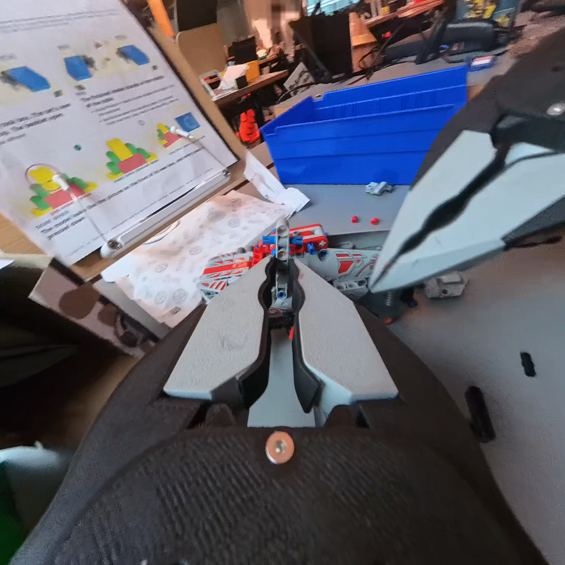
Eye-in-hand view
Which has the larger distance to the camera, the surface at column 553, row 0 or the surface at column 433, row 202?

the surface at column 553, row 0

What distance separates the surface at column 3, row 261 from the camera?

5.8 inches

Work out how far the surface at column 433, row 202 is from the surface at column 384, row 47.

39.8 inches

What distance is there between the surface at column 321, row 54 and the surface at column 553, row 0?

24.8 inches

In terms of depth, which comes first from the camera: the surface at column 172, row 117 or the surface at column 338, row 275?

the surface at column 338, row 275

